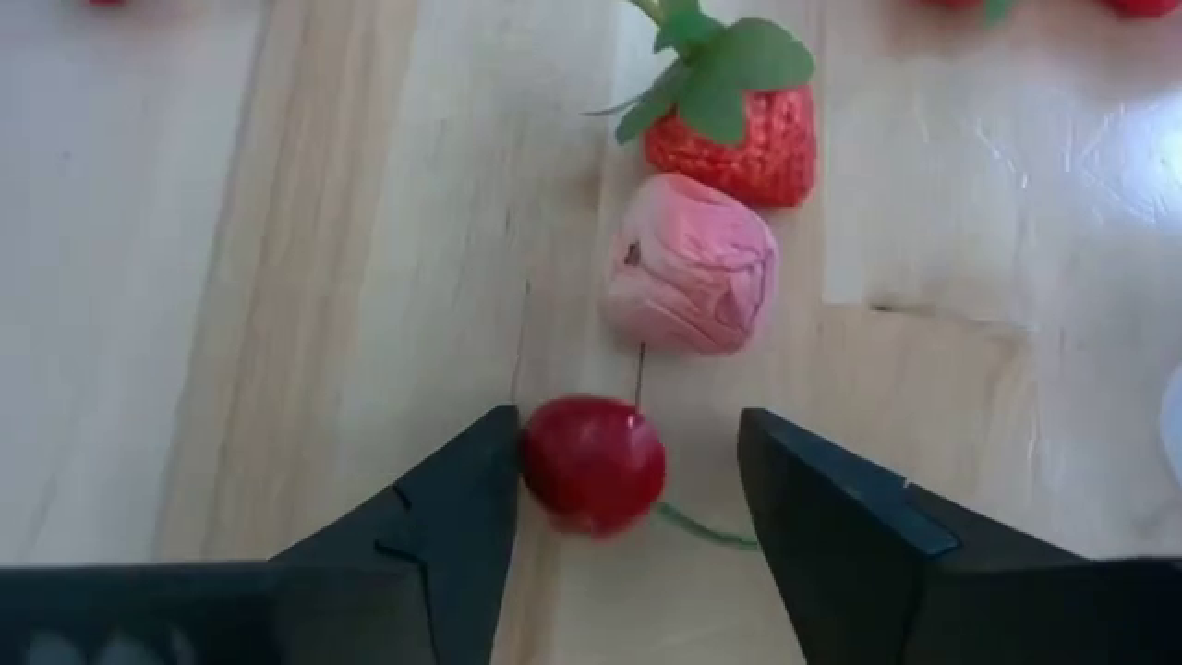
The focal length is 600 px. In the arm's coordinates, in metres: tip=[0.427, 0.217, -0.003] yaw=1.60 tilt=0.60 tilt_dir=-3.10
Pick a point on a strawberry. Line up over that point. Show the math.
Strawberry: pixel (739, 119)
Where the gripper would land: (648, 435)
Error right in the image ≈ 0.013 m
Error up in the image ≈ 0.050 m
Image right, in the arm's axes = (cos(yaw), sin(yaw)) = (cos(1.60), sin(1.60)) = (-0.029, 1.000)
Image up, in the arm's axes = (-sin(yaw), cos(yaw)) = (-1.000, -0.029)
Move = error right × image right + error up × image up = 0.013 × (-0.029, 1.000) + 0.050 × (-1.000, -0.029) = (-0.050, 0.012) m
Target = tip + move = (0.427, 0.217) + (-0.050, 0.012) = (0.377, 0.229) m
Distance to move = √((-0.050)² + 0.012²) = 0.051 m
Lined up to begin with (within 0.02 m)? 0.051 ≥ 0.02, so no
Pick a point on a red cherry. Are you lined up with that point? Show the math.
Red cherry: pixel (591, 462)
Where the gripper would land: (648, 435)
Error right in the image ≈ -0.010 m
Error up in the image ≈ -0.006 m
Image right, in the arm's axes = (cos(yaw), sin(yaw)) = (cos(1.60), sin(1.60)) = (-0.029, 1.000)
Image up, in the arm's axes = (-sin(yaw), cos(yaw)) = (-1.000, -0.029)
Move = error right × image right + error up × image up = -0.010 × (-0.029, 1.000) + (-0.006) × (-1.000, -0.029) = (0.006, -0.010) m
Target = tip + move = (0.427, 0.217) + (0.006, -0.010) = (0.433, 0.207) m
Distance to move = √(0.006² + (-0.010)²) = 0.012 m
Lined up (within 0.02 m)? 0.012 < 0.02, so yes
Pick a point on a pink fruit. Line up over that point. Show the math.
Pink fruit: pixel (693, 266)
Where the gripper would land: (648, 435)
Error right in the image ≈ 0.006 m
Error up in the image ≈ 0.027 m
Image right, in the arm's axes = (cos(yaw), sin(yaw)) = (cos(1.60), sin(1.60)) = (-0.029, 1.000)
Image up, in the arm's axes = (-sin(yaw), cos(yaw)) = (-1.000, -0.029)
Move = error right × image right + error up × image up = 0.006 × (-0.029, 1.000) + 0.027 × (-1.000, -0.029) = (-0.027, 0.005) m
Target = tip + move = (0.427, 0.217) + (-0.027, 0.005) = (0.400, 0.222) m
Distance to move = √((-0.027)² + 0.005²) = 0.027 m
Lined up to begin with (within 0.02 m)? 0.027 ≥ 0.02, so no
